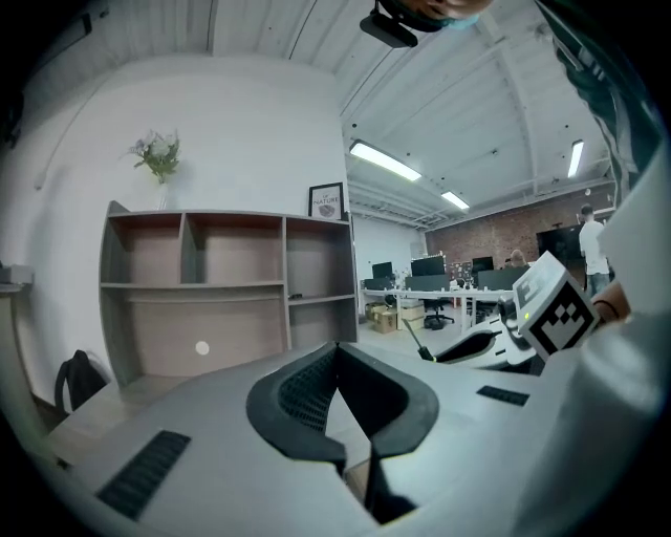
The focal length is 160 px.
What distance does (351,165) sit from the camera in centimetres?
223.1

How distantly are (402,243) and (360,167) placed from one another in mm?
3026

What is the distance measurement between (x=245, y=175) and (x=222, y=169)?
0.105 m

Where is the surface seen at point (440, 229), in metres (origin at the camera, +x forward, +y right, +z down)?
(4.818, 3.648, -1.270)

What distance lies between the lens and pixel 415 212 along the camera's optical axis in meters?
4.204

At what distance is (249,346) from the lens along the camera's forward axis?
517 mm

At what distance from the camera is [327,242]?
71.1 cm

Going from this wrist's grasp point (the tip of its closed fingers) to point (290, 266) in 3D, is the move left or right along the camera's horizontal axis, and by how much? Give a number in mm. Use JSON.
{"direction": "left", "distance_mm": 186}

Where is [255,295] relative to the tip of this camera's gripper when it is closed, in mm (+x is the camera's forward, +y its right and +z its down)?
(430, -301, 55)

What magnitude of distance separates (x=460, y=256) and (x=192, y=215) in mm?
5948

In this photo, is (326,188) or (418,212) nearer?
(326,188)

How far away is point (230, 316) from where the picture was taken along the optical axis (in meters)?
0.499

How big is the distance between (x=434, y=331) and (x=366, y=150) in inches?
123.43

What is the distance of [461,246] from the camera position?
4266 millimetres

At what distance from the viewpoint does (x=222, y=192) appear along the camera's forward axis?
1.700 feet

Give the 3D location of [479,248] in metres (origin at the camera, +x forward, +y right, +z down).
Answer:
(3.802, 4.364, -0.539)

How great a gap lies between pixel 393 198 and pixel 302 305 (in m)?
3.550

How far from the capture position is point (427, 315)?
11.119 ft

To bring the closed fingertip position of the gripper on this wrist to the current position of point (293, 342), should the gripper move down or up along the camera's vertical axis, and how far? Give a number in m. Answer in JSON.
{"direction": "down", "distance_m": 0.257}

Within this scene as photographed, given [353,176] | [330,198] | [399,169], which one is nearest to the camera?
[330,198]

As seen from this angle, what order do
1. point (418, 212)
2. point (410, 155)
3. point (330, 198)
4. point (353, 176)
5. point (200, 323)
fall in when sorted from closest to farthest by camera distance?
1. point (200, 323)
2. point (330, 198)
3. point (410, 155)
4. point (353, 176)
5. point (418, 212)

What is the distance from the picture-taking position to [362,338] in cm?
274.1

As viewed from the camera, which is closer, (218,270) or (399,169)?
(218,270)

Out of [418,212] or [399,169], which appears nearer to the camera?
[399,169]

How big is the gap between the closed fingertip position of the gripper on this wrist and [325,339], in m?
0.610

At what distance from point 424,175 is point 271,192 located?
128.07 inches

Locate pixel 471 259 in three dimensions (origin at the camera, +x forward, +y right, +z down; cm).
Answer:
(403.4, 421.9, -19.4)
